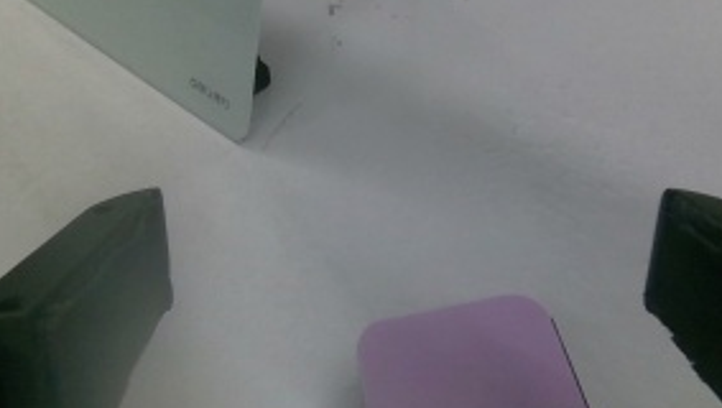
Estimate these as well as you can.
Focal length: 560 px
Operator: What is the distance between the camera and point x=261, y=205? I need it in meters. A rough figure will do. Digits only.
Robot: 0.20
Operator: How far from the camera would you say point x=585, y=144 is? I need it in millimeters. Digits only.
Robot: 211
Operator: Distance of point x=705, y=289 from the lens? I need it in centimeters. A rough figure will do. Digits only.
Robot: 8
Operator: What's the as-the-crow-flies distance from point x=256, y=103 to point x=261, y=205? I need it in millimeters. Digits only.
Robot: 51
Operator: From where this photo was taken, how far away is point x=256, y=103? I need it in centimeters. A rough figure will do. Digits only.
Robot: 23
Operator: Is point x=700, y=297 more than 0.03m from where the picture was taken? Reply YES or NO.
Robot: YES
